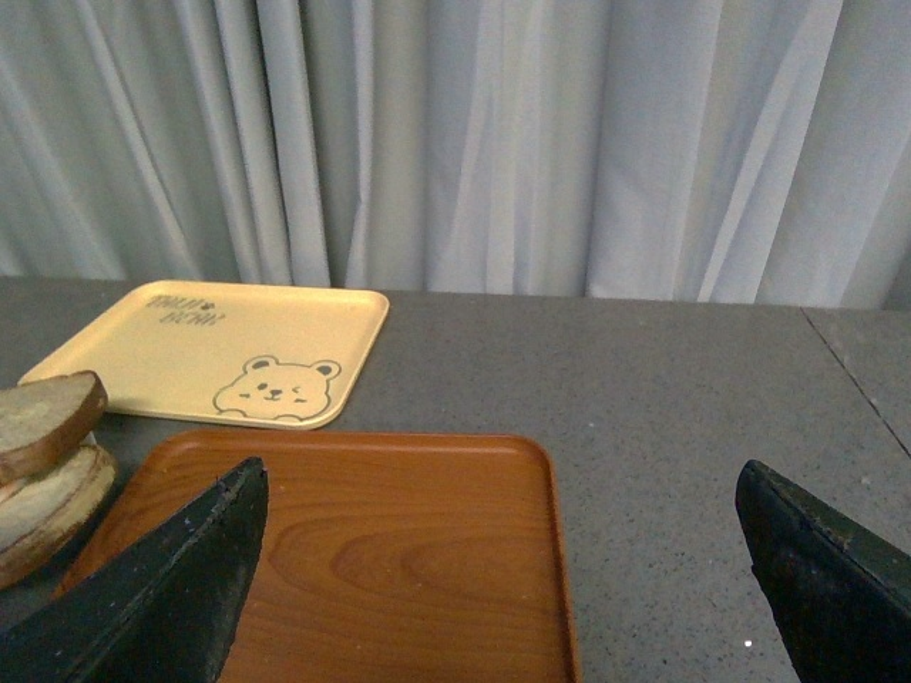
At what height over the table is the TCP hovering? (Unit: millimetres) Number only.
242
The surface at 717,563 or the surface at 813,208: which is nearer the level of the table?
surface at 717,563
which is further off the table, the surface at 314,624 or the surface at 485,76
surface at 485,76
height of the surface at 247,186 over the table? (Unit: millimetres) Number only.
124
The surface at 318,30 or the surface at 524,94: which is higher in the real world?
surface at 318,30
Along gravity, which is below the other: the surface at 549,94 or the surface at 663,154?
surface at 663,154
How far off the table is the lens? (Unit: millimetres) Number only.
317
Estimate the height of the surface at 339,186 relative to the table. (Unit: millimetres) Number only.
122
